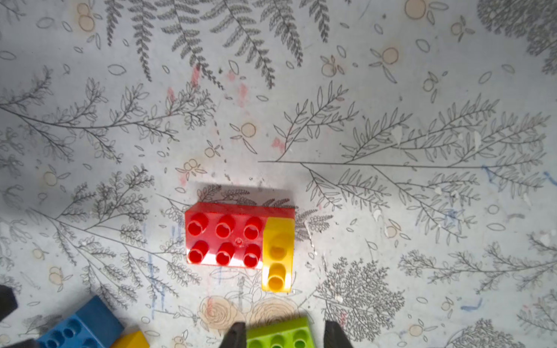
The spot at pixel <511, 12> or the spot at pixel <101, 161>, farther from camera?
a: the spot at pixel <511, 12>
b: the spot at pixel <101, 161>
b
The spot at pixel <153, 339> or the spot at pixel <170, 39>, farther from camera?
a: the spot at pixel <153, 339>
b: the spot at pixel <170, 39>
a
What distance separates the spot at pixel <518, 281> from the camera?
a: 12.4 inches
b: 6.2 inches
b
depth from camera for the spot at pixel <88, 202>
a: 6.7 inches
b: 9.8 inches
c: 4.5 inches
a
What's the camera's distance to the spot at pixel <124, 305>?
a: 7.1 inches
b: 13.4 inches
a
